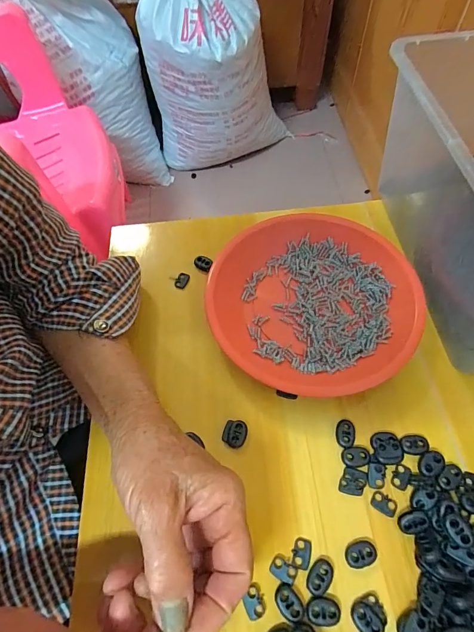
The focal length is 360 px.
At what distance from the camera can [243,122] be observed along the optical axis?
998 mm

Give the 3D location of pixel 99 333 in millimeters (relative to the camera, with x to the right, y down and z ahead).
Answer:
(-110, 14, 290)

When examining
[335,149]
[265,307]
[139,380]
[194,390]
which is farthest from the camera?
[335,149]

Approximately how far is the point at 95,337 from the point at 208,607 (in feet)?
0.640

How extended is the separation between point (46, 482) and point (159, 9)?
3.167 feet

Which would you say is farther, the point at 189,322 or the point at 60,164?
the point at 60,164

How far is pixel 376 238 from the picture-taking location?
1.199 feet

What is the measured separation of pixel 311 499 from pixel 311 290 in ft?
0.611

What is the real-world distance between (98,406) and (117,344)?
50 mm

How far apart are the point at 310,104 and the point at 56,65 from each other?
0.830 m

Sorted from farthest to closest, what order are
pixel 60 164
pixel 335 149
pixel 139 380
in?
pixel 335 149 > pixel 60 164 > pixel 139 380

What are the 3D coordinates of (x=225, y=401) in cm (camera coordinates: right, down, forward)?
(-0.9, 7.3, 31.0)

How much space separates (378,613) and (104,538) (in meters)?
0.197

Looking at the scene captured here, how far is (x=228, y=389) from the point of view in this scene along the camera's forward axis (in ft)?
1.036

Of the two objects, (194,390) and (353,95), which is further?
(353,95)

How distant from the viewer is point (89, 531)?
271 millimetres

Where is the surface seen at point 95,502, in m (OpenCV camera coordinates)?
(-0.111, 0.147, 0.285)

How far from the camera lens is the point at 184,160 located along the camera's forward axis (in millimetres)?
1106

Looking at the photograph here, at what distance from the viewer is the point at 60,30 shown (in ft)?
2.740

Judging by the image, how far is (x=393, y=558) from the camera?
0.256 m

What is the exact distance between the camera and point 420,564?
244 mm

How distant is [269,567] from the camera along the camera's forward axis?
0.254 metres

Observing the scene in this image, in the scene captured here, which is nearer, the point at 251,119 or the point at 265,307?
the point at 265,307
